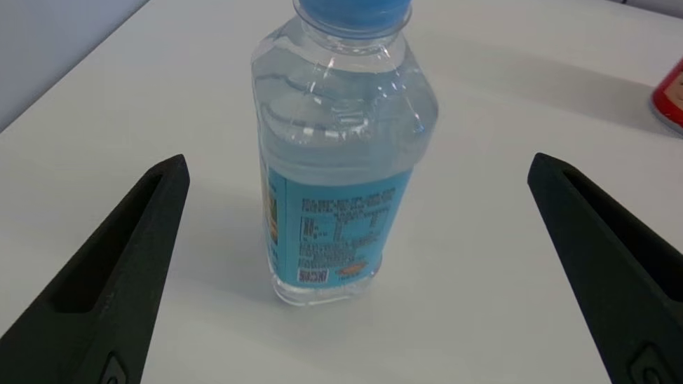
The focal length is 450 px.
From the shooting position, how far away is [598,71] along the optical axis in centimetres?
37.6

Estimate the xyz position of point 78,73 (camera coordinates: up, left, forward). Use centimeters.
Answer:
(8.4, 18.8, 31.6)

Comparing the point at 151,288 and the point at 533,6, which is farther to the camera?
the point at 533,6

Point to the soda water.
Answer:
(341, 155)

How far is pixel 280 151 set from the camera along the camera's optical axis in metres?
0.142

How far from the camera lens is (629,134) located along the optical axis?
13.20 inches

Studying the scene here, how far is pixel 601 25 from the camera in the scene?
419 mm

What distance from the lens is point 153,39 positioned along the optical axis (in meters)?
0.345

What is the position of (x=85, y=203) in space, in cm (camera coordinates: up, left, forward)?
(-0.7, 14.7, 25.5)

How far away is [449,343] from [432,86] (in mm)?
194

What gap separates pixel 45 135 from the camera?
281 millimetres

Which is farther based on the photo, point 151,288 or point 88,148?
point 88,148

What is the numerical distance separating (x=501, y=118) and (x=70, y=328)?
1.035 feet

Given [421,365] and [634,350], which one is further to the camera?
[421,365]

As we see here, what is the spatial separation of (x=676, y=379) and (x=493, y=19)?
392 millimetres

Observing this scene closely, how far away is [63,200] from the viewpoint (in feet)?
0.837

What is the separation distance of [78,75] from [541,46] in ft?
1.209

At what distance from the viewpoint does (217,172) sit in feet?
0.911
